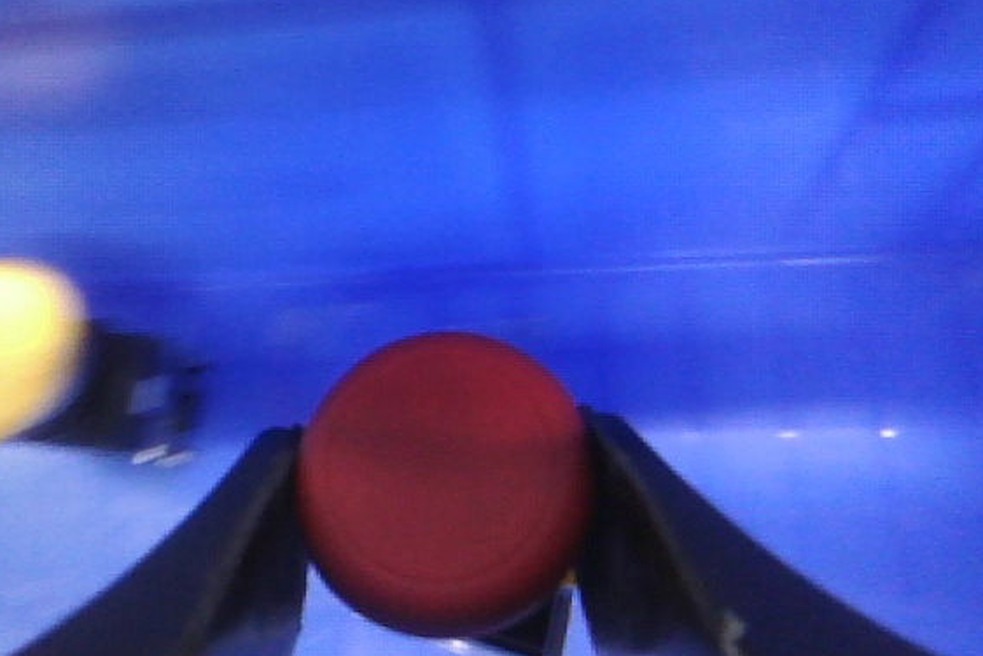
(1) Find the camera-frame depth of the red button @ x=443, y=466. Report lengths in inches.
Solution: The red button @ x=443, y=466 sits 3.9 in from the camera.
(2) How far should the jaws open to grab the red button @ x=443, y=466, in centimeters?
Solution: For the red button @ x=443, y=466, the width is 3.4 cm.
